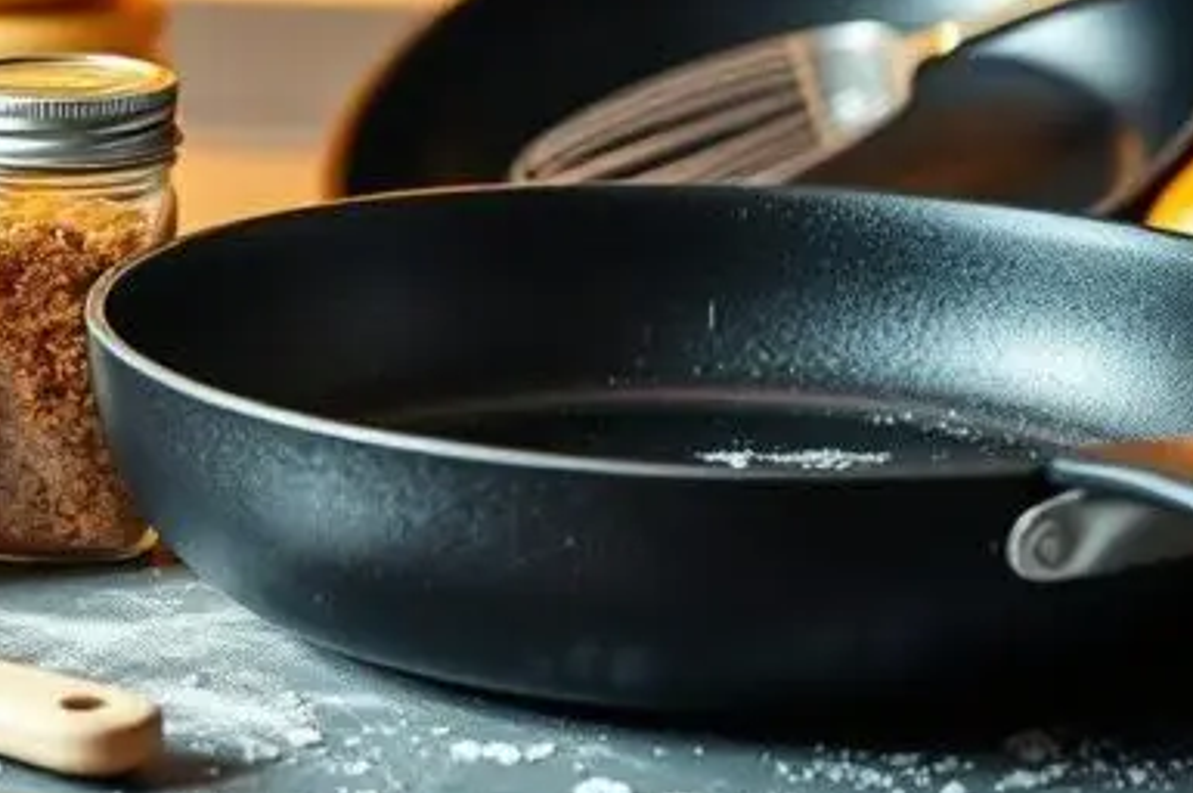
viewer distance to the glass spice jar at (29, 292)	1.51 m.
